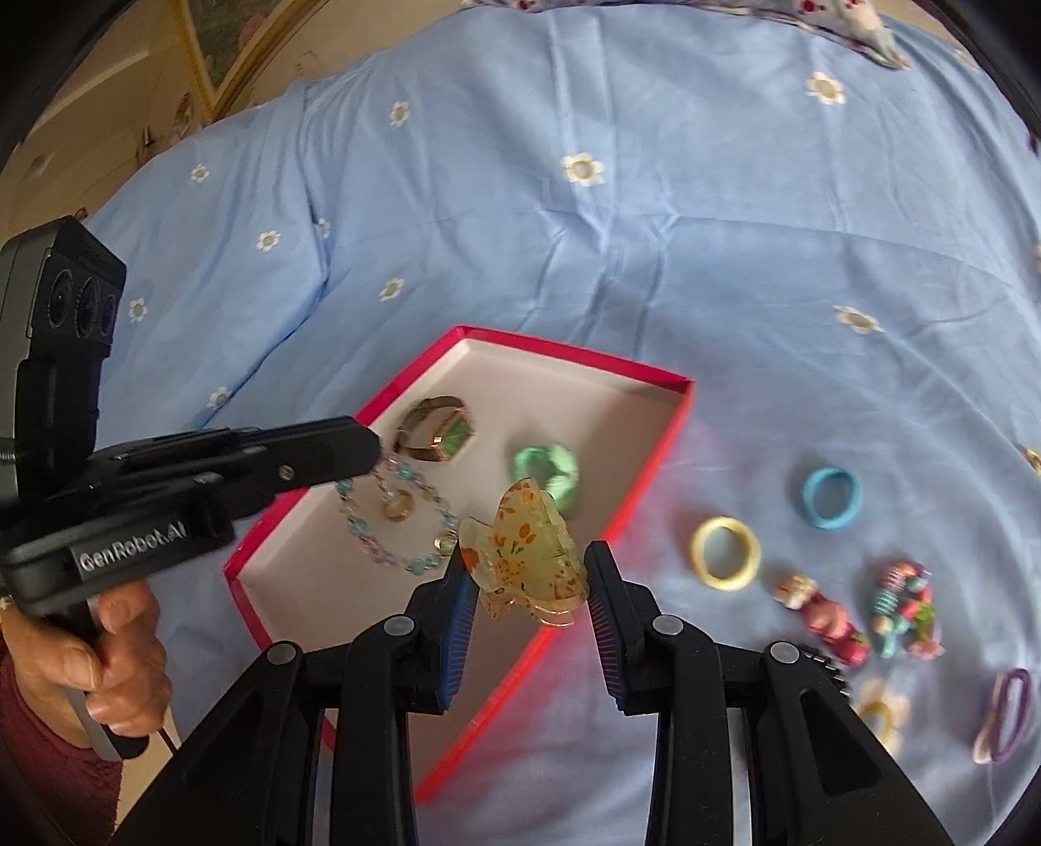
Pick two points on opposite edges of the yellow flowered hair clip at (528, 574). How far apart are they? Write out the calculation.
Real size ≈ 4.0 cm
Endpoints: (498, 506), (551, 626)
Apparent size = √((551 − 498)² + (626 − 506)²) = 131 px
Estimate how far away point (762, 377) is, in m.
0.240
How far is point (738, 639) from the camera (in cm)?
15.0
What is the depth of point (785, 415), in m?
0.219
